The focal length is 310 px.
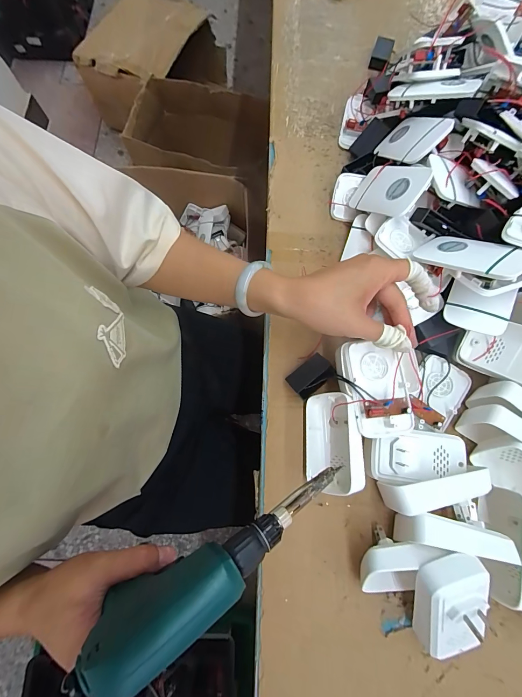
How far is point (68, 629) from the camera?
8.09 inches

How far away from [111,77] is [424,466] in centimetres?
157.2

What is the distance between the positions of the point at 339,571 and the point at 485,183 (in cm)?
41.7

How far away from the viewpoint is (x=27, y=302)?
7.59 inches

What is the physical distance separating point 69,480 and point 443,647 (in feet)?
1.124

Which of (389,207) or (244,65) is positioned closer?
(389,207)

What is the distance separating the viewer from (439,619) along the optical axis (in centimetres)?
25.5

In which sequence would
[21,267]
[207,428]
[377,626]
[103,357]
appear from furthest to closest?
[207,428]
[377,626]
[103,357]
[21,267]

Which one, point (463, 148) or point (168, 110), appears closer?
point (463, 148)

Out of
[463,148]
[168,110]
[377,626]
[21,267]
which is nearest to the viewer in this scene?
[21,267]

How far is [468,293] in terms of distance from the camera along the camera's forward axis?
1.054 feet

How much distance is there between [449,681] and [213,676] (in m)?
0.709

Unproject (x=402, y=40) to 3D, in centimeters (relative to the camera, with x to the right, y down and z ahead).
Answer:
(23.7, -51.5, 51.9)

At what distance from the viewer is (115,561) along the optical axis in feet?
0.737

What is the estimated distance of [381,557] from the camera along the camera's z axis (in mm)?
274

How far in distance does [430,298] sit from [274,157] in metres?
0.313

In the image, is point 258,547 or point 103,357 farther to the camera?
point 103,357

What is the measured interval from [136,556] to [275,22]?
0.767 metres

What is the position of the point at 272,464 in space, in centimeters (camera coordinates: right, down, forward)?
(1.3, 12.5, 33.6)

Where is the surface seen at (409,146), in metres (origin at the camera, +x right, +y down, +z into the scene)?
(0.177, -0.239, 0.368)

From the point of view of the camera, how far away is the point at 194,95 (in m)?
1.028

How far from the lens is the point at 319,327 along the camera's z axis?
281 mm

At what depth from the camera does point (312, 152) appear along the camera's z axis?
451mm
